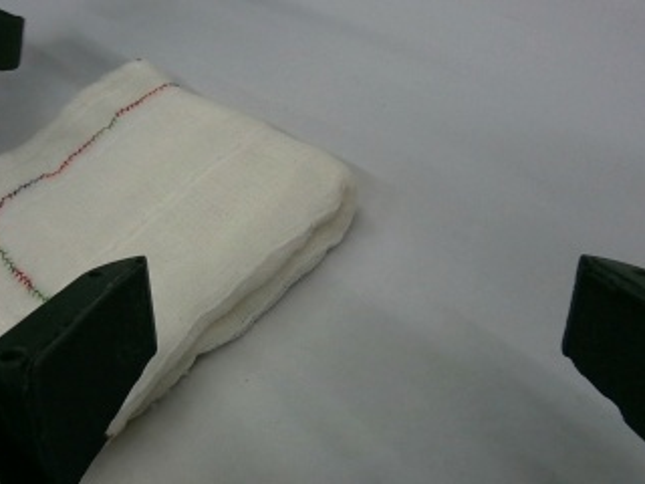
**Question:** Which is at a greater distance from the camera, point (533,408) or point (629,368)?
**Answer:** point (533,408)

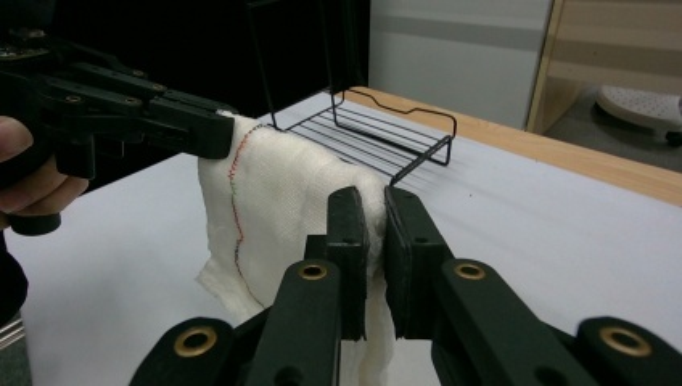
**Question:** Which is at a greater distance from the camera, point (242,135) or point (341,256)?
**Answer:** point (242,135)

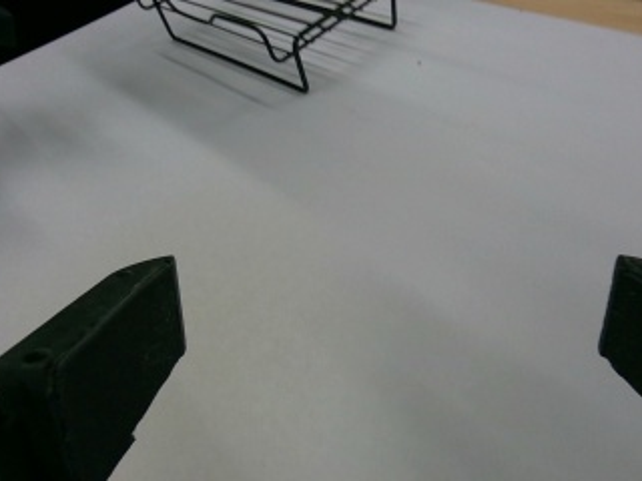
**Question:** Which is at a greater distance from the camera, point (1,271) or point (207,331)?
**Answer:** point (1,271)

